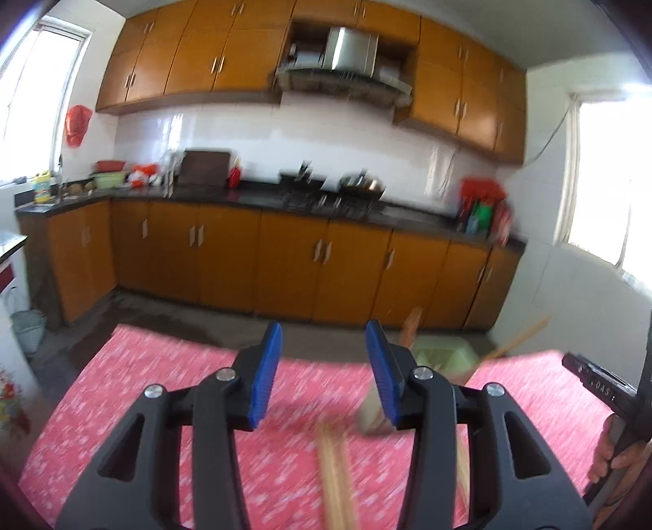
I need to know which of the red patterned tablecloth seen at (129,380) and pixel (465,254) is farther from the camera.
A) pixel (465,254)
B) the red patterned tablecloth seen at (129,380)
A

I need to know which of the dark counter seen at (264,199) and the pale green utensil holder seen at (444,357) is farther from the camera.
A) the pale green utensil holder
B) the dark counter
B

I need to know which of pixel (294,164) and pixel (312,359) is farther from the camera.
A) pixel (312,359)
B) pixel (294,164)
B

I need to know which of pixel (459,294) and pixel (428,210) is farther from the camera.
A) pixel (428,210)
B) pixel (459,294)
A

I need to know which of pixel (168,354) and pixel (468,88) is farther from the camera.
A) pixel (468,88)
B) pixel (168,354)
A

